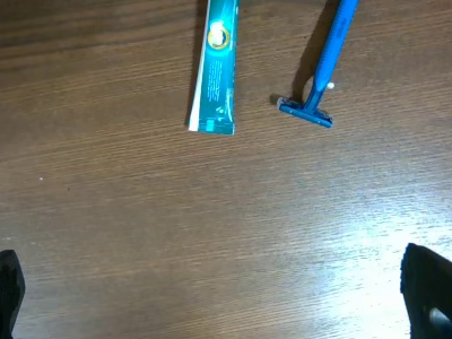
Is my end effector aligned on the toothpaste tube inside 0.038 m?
yes

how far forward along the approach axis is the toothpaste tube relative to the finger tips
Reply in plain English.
0.184 m from the fingertips.

